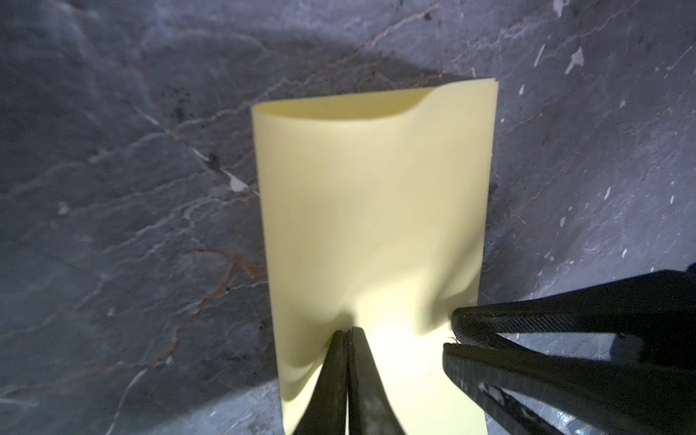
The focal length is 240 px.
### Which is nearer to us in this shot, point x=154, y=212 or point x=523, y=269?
Point x=154, y=212 is nearer the lens.

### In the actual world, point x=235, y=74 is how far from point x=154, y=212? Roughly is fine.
Roughly 4 cm.

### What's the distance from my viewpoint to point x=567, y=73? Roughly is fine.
Its depth is about 10 cm.

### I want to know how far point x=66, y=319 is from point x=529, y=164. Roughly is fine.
It's about 16 cm.

